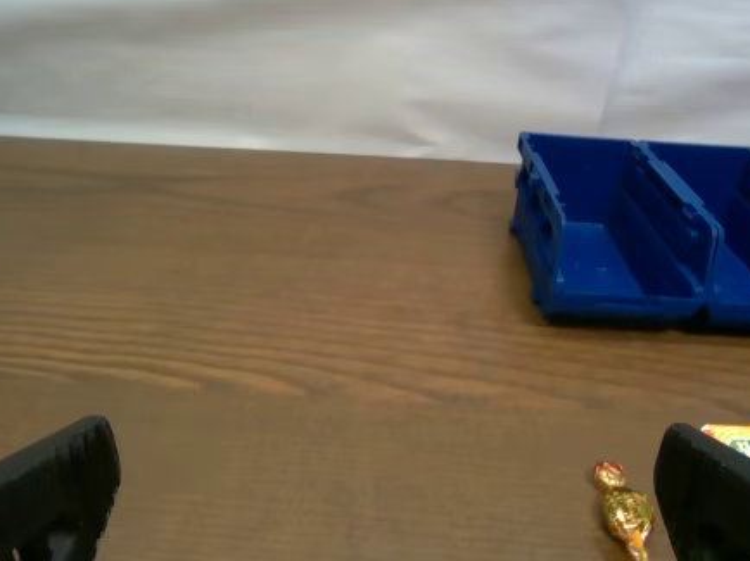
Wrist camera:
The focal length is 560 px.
**Question:** Looking down from my wrist, is the gold candy at pixel (626,508) off to my left?
**Answer:** No

**Question:** Up or down in the image to point at the gold candy at pixel (626,508)?
**Answer:** down

**Question:** How far in the gripper's pointing direction does the gold candy at pixel (626,508) lie beyond the fingertips in cm?
**Answer:** 11.7

